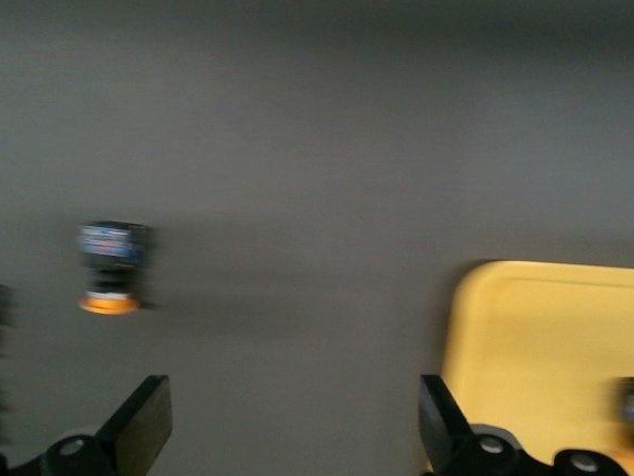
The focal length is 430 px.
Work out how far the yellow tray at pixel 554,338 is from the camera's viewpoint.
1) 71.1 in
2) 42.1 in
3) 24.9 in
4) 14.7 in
4
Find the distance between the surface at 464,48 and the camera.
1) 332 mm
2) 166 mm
1
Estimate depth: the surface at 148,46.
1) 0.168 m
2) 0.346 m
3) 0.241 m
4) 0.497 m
2
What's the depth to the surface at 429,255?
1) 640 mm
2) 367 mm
2
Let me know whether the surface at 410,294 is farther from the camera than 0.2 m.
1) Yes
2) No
1
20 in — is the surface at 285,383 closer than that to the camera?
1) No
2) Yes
2
